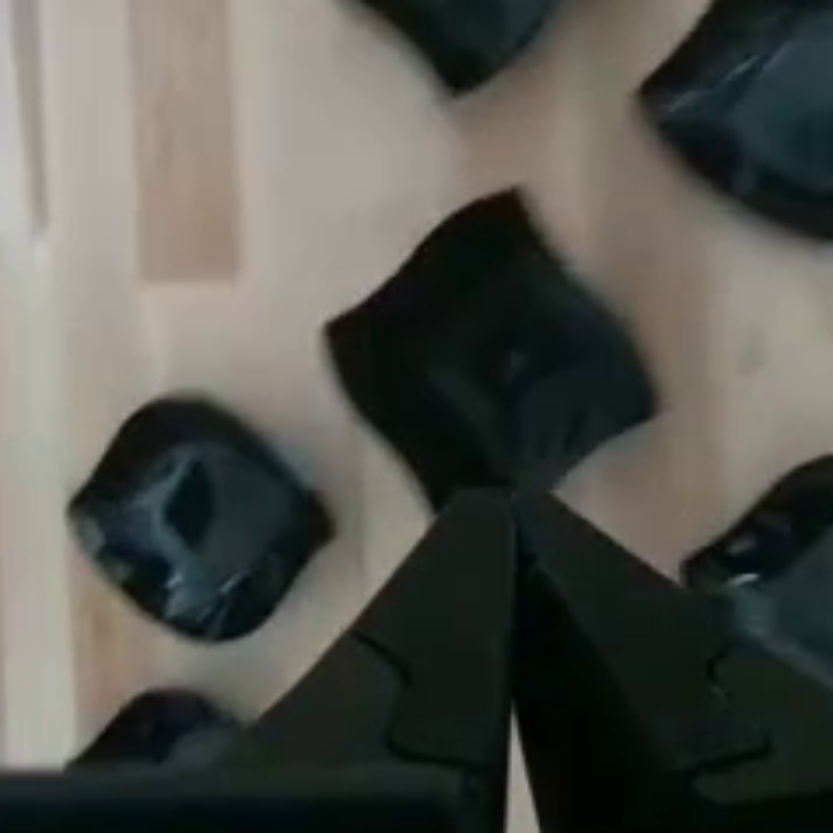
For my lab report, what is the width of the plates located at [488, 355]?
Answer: About 8.0 cm
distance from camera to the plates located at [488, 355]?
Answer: About 35.9 cm
